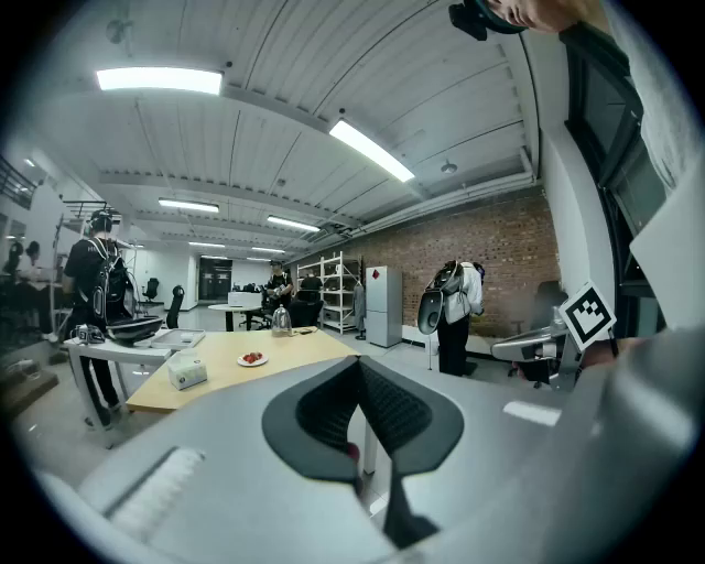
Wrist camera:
Which is closer to where the photo was taken from, point 496,206 or point 316,251?
=> point 496,206
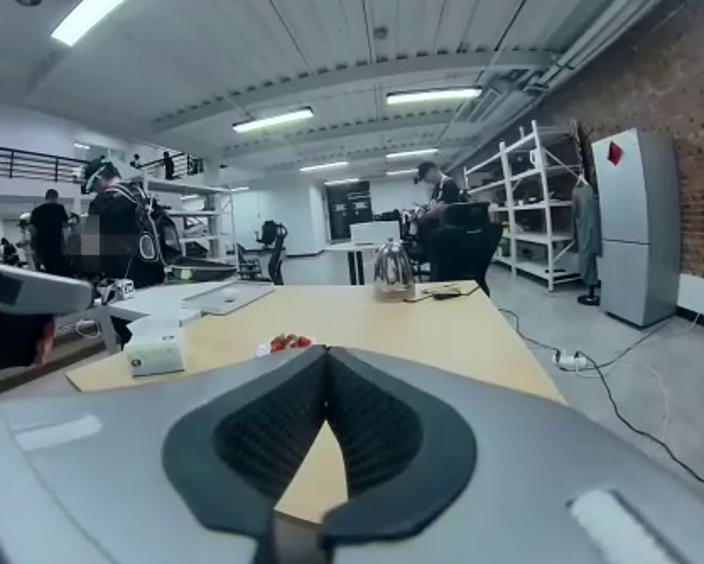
Which is closer to where the photo was taken from, point 358,205 or point 399,129?
=> point 399,129
